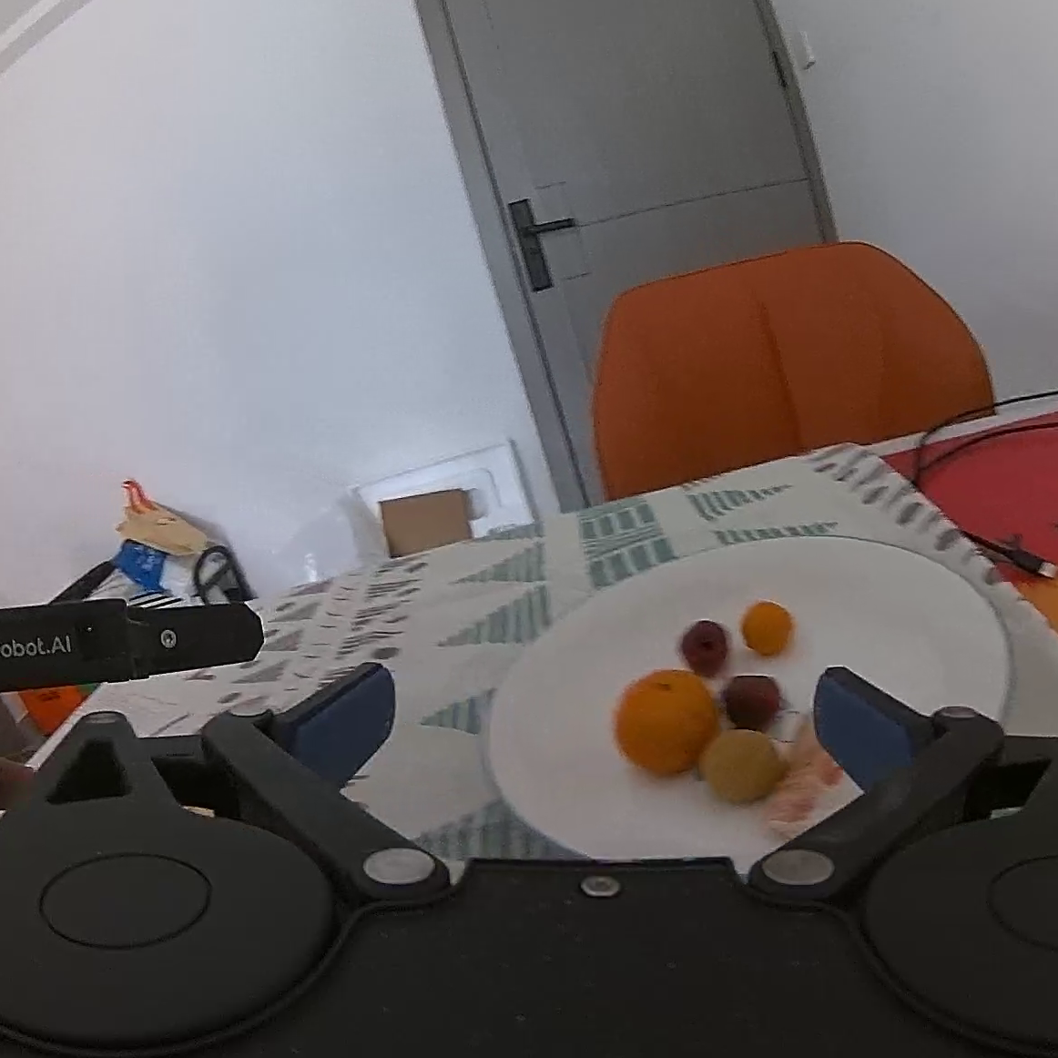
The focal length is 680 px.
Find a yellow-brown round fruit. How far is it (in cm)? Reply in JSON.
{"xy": [740, 764], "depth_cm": 22.1}
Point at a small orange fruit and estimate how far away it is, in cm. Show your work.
Position in the image: (664, 727)
Edge pixels: (635, 764), (695, 675)
Size in pixels = sqrt((695 - 635)^2 + (764 - 675)^2) = 107 px
Physical size: about 4.1 cm
Depth = focal length * physical size / size in pixels = 680 * 4.1 / 107 = 26.1 cm
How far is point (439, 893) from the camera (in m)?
0.053
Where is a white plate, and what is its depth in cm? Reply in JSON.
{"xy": [881, 612], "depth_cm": 28.0}
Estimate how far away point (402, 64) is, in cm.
141.3
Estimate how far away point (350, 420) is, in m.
1.724
